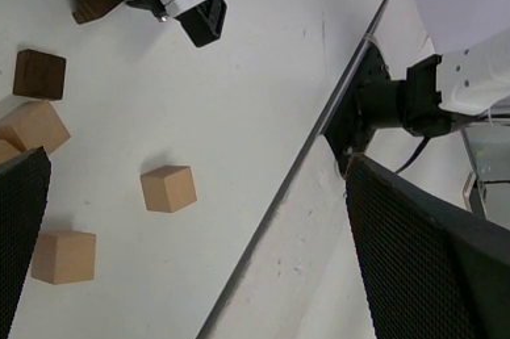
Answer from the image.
### If objects in the photo were listed from top to bottom, which of the small reddish-dark cube seen at (x=40, y=72) or the tan cube seen at (x=63, y=256) would come earlier?
the small reddish-dark cube

### In pixel coordinates where y counts downward from the top row, which of the small reddish-dark cube seen at (x=40, y=72) or the tan cube seen at (x=63, y=256) has the smaller y value?
the small reddish-dark cube

